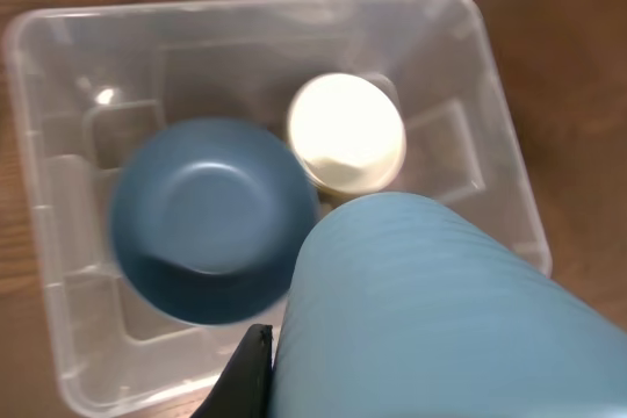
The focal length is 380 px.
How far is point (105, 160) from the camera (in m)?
0.379
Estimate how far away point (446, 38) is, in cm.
36.8
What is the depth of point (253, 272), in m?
0.353
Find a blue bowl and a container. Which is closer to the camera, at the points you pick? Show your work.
Blue bowl: pixel (214, 218), depth ≈ 36.5 cm
Container: pixel (123, 70), depth ≈ 33.1 cm
Compare the depths: 33.1 < 36.5
Closer to the camera: container
